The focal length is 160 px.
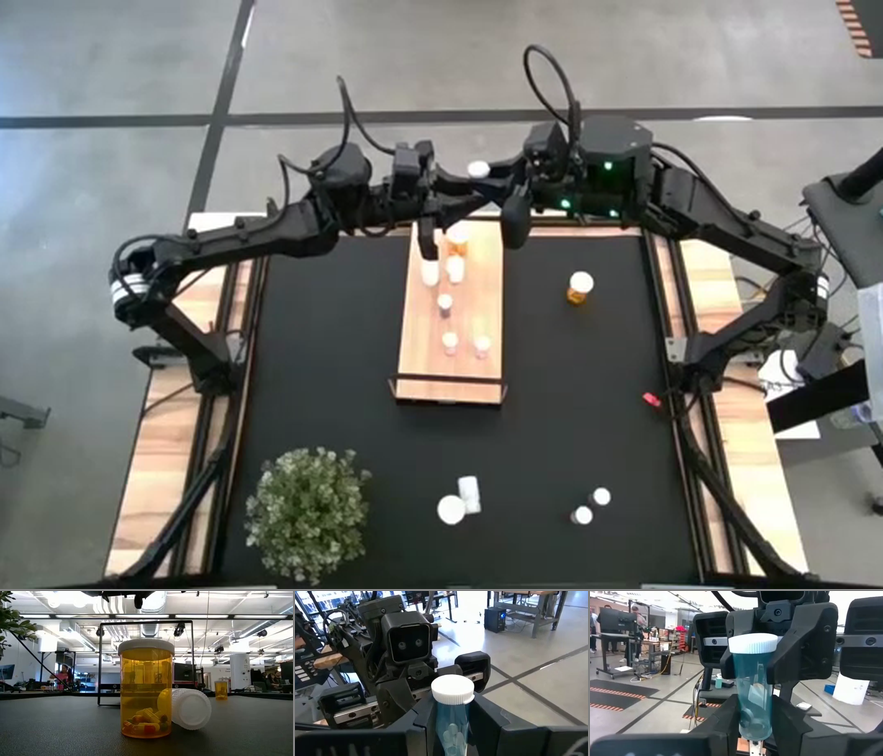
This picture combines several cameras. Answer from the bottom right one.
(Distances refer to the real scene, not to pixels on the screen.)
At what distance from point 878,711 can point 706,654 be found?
4891 mm

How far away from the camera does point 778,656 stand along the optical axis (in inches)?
3.32

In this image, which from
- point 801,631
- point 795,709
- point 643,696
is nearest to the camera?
point 795,709

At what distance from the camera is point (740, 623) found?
0.452 feet

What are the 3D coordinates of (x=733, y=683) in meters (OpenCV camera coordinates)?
(-0.020, 0.064, 1.021)

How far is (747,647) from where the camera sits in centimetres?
7.6

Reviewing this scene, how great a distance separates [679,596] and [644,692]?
354.6 cm

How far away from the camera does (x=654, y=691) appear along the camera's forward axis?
315.2cm

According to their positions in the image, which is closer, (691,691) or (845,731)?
(845,731)

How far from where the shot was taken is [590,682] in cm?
307.6

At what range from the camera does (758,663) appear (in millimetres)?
80

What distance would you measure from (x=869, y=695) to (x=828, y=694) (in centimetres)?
155.3

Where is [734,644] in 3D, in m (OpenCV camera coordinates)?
(-0.001, -0.015, 0.080)

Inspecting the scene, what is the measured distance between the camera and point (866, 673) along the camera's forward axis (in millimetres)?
128

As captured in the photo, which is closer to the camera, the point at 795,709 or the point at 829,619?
the point at 795,709

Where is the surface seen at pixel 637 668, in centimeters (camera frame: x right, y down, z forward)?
(-252.6, -12.9, 399.7)

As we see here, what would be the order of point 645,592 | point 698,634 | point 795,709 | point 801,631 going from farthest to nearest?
1. point 645,592
2. point 698,634
3. point 801,631
4. point 795,709

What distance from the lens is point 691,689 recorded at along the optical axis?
137.04 inches

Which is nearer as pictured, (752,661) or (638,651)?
(752,661)

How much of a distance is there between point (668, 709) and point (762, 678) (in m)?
2.751

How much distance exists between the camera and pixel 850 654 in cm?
13.2

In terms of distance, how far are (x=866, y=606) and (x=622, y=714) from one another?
2816 mm

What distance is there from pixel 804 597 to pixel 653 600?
19.386ft
